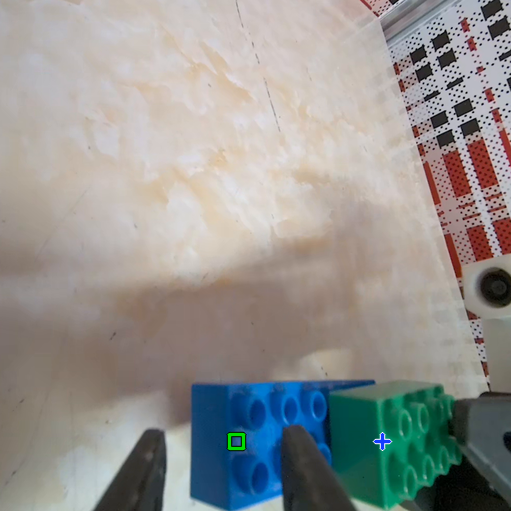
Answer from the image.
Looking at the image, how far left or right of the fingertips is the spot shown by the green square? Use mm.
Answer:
I'd say 4 mm right.
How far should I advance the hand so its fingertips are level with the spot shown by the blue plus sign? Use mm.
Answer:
12 mm ahead.
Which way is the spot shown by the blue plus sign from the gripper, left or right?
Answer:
Right, I think.
